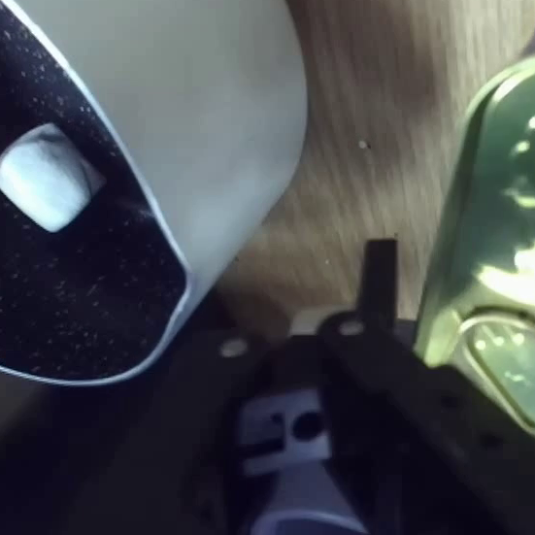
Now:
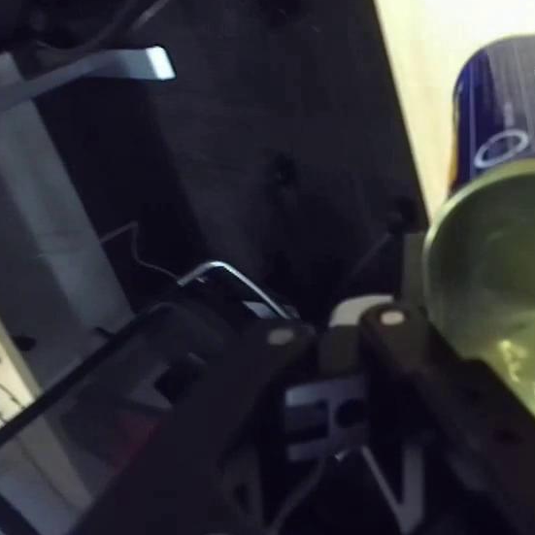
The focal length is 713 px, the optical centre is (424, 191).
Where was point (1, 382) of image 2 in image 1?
out of view
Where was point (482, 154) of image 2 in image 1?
moved
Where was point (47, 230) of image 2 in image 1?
out of view
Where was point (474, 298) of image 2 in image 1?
moved
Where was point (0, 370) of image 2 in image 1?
out of view
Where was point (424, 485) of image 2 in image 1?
on the gripper
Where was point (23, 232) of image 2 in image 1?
out of view
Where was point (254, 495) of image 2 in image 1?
on the gripper
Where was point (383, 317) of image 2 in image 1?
on the gripper
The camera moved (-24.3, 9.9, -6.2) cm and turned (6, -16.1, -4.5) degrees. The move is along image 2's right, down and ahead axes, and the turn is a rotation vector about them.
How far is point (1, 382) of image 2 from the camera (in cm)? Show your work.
Same point in image 1: out of view, so can't triangulate
Estimated depth: about 157.2 cm
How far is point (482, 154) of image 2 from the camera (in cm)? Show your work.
Same point in image 1: it moved, so can't triangulate
Estimated depth: about 13.9 cm
